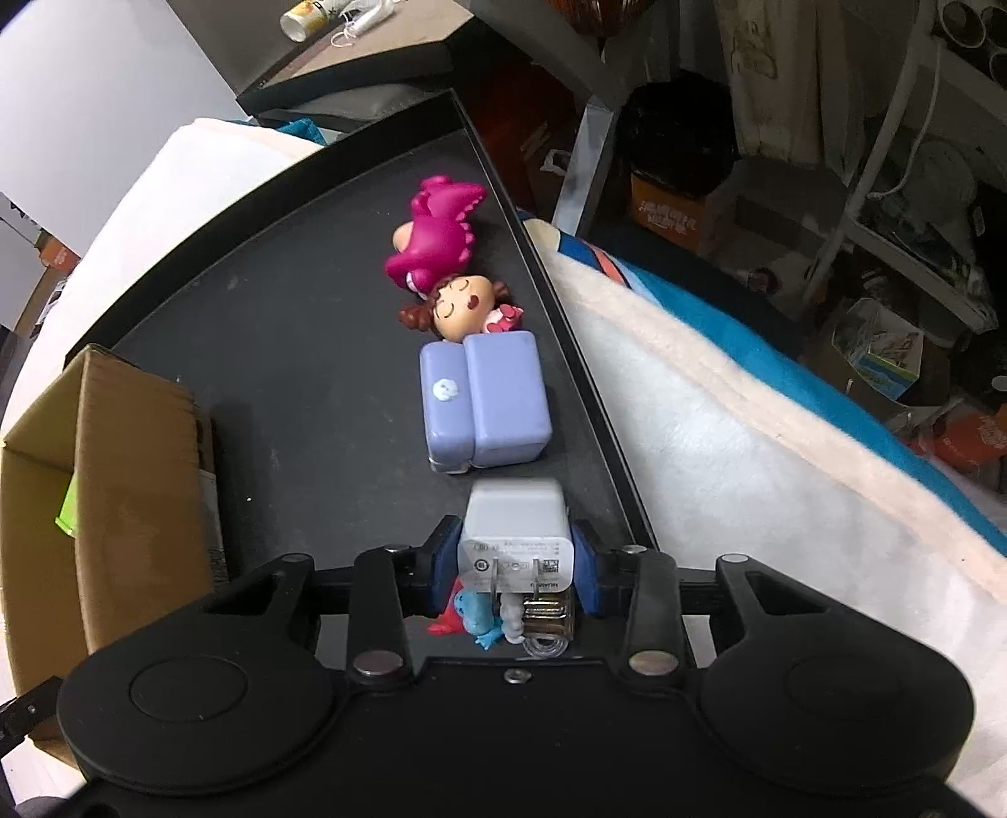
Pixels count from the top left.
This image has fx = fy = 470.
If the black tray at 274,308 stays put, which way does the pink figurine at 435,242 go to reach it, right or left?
Left.

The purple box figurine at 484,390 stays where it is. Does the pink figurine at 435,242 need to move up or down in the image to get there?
Down.

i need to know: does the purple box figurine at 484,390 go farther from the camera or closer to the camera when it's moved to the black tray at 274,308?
Farther.

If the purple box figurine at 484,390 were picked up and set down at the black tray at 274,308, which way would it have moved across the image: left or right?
Left.

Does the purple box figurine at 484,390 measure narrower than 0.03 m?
Nope.

